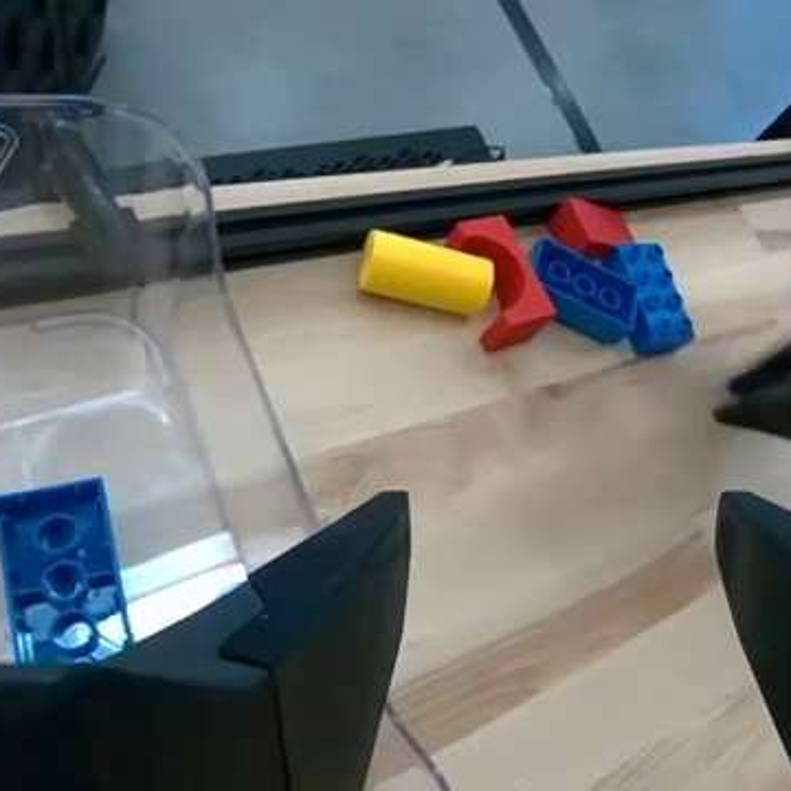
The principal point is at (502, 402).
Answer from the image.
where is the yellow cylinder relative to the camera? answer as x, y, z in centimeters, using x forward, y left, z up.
(33.7, 3.9, 6.1)

